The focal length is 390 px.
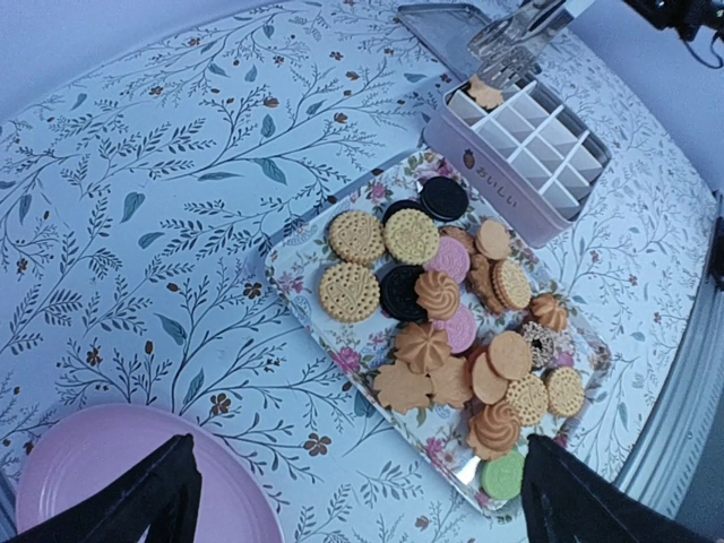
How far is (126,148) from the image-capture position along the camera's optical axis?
30.9 centimetres

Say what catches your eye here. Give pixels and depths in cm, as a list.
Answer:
- tan cookie [487, 93]: 36.6 cm

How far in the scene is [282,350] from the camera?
0.913 feet

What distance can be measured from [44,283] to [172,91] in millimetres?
230

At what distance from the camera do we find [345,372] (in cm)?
26.7

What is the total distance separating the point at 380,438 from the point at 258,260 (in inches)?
6.58

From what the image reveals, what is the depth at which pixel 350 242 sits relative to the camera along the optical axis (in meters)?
0.31

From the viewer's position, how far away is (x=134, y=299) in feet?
0.86

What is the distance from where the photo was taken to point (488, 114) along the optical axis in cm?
35.7

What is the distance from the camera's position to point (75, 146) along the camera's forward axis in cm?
29.6

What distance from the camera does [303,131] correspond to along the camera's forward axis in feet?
1.18

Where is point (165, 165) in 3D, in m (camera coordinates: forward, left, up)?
(0.312, 0.175, 0.091)

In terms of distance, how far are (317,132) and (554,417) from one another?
35.3 cm

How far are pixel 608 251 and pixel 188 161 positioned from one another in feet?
1.55

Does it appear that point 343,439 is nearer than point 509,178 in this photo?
Yes

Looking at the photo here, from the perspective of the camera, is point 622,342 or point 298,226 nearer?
point 298,226

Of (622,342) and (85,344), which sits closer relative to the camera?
(85,344)

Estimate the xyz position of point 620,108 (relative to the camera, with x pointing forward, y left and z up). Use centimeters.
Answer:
(56.7, -49.1, 29.8)
